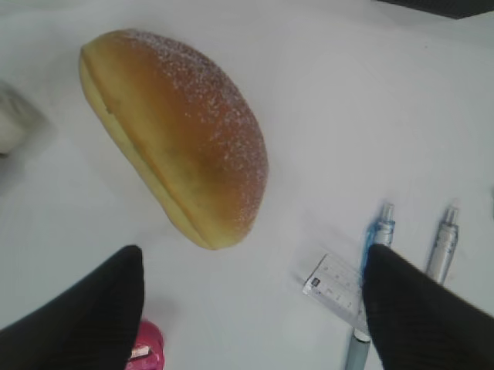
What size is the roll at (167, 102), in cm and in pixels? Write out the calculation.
Real span ≈ 10.5 cm
Endpoints: (115, 30), (253, 222)
Span in pixels = sqrt((253 - 115)^2 + (222 - 30)^2) = 236 px
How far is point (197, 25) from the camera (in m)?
0.206
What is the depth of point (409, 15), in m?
0.237
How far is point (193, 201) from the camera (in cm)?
16.6
